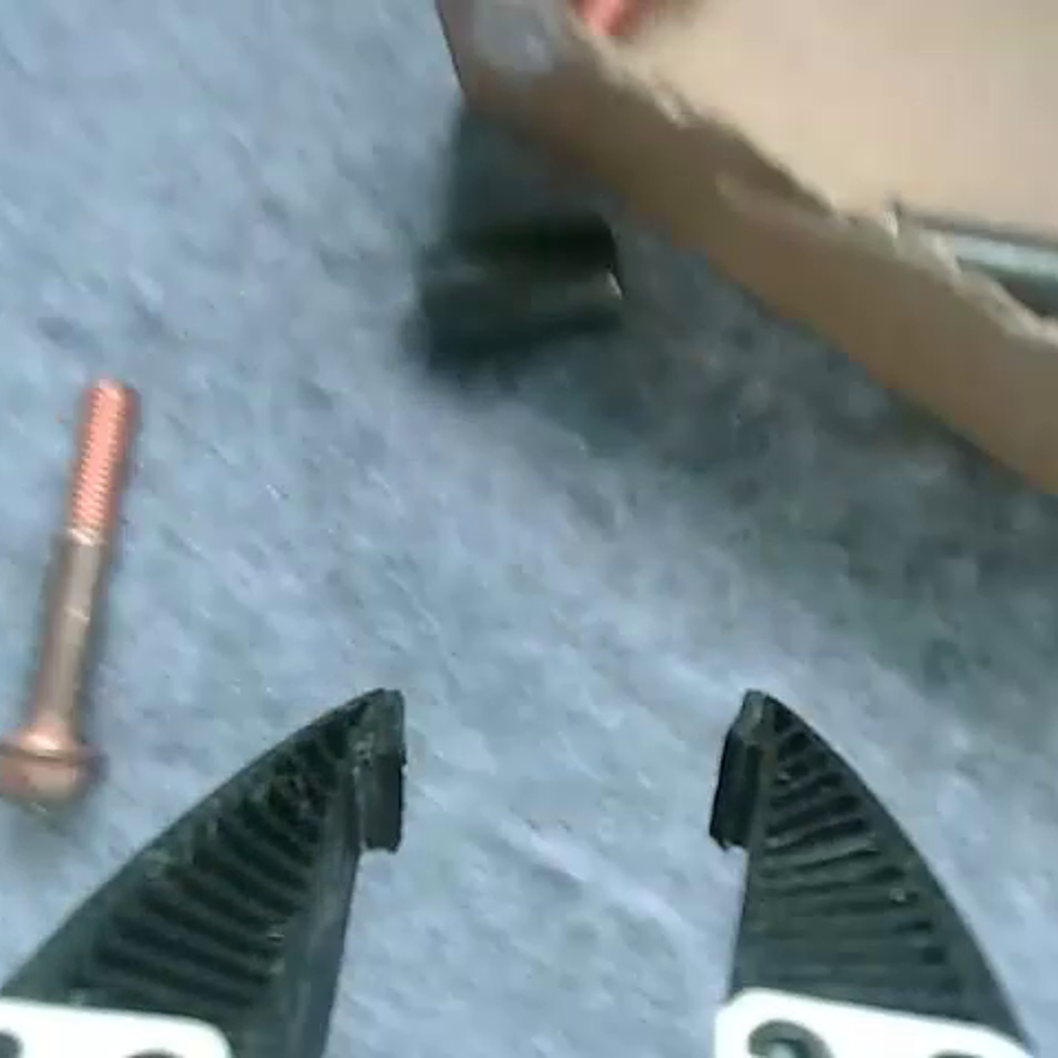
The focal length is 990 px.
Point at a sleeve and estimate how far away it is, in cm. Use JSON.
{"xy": [521, 278], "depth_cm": 16.8}
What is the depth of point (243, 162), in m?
0.191
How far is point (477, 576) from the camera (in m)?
0.179
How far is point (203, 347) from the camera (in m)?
0.188
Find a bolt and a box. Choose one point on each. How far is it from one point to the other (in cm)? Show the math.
Bolt: at (65, 598), depth ~ 18.0 cm
Box: at (902, 333), depth ~ 15.1 cm
Difference across the image ~ 14.5 cm
Depth difference = 18.0 - 15.1 = 2.9 cm
Straight-line distance = sqrt(difference across the image**2 + depth difference**2) = sqrt(14.5**2 + 2.9**2) = 14.8 cm
